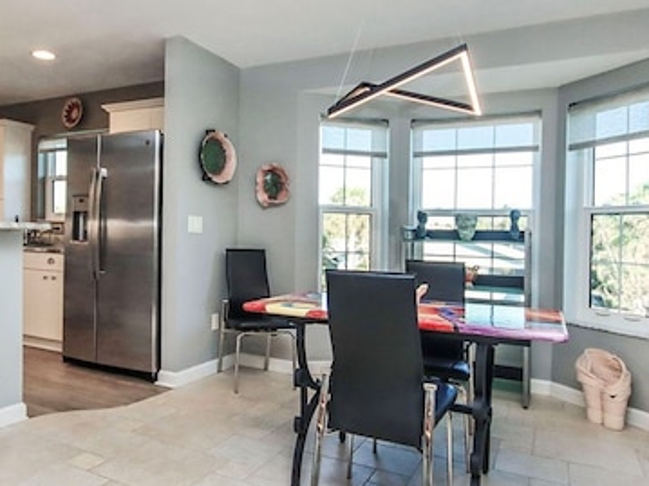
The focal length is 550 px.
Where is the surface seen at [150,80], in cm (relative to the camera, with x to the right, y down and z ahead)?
(-162, -151, 493)

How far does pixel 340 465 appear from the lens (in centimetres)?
264

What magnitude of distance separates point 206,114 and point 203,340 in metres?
1.72

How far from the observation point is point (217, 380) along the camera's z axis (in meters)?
4.00

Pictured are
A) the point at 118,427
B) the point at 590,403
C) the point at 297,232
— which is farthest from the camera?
the point at 297,232

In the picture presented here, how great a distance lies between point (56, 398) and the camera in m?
3.31

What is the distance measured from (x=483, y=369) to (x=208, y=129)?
2638mm

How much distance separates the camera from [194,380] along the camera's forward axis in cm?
392

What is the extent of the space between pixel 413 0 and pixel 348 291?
6.85 ft

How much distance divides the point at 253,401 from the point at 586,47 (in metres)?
2.99

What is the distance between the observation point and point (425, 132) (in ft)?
15.2

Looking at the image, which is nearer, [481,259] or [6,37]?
[6,37]

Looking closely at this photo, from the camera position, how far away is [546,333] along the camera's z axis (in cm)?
221

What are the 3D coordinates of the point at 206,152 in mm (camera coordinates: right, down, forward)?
(-891, -675, 4033)

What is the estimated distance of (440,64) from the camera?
2561 mm

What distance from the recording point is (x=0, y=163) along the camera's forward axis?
5.16 metres

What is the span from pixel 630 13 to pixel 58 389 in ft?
14.0

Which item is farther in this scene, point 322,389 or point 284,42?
point 284,42

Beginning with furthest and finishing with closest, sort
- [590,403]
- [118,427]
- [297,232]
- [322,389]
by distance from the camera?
[297,232] → [590,403] → [118,427] → [322,389]

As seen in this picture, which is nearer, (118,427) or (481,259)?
(118,427)

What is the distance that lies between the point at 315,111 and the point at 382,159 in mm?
695

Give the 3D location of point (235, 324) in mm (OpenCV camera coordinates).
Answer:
(-643, 580, 3848)

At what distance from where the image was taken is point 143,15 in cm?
337
